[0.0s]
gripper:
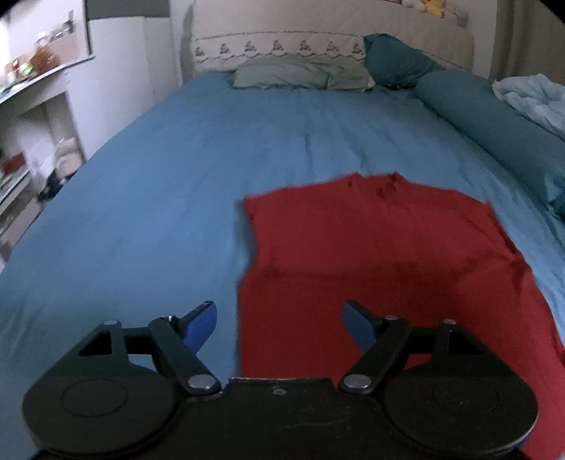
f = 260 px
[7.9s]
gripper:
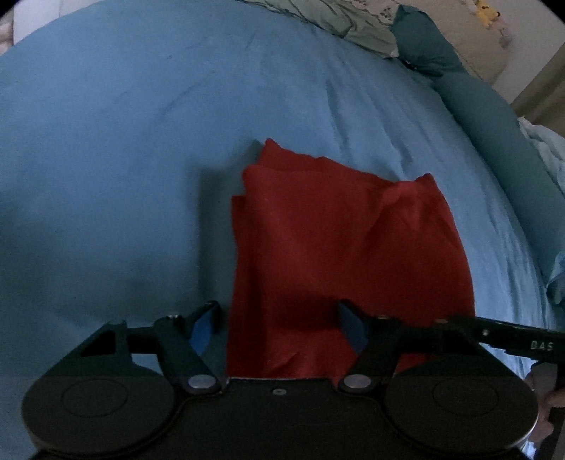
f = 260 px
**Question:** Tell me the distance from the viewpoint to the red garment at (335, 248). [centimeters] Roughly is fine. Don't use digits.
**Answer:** eighteen centimetres

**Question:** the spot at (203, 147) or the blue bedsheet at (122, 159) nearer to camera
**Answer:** the blue bedsheet at (122, 159)

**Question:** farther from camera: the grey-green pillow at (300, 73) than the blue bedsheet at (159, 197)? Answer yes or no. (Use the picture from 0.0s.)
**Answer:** yes

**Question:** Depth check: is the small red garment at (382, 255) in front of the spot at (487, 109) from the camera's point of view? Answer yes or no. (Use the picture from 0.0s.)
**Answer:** yes

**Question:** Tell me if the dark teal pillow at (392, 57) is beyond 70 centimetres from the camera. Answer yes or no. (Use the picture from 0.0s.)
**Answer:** yes

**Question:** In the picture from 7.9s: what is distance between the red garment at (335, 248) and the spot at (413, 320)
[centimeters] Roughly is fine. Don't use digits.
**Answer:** seven centimetres

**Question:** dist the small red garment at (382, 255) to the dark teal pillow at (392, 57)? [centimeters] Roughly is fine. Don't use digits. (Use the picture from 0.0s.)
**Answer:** one hundred thirty-six centimetres

